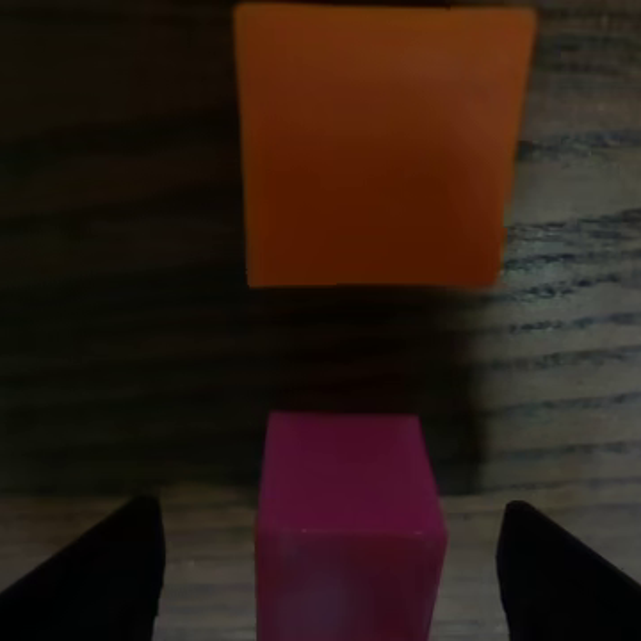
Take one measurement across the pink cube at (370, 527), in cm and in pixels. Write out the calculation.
Real size ~ 2.4 cm
Endpoints: (257, 527), (444, 527)
Size in the image = 444 - 257 = 187 px
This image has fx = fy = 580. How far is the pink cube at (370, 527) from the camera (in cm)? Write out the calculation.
Distance from the camera = focal length * real size / size in the image = 580 * 2.4 / 187 = 7.4 cm
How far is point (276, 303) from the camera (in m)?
0.09
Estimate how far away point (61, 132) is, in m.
0.08
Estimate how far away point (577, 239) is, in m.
0.09
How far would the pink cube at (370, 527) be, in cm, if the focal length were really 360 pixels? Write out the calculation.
Distance from the camera = focal length * real size / size in the image = 360 * 2.4 / 187 = 4.6 cm
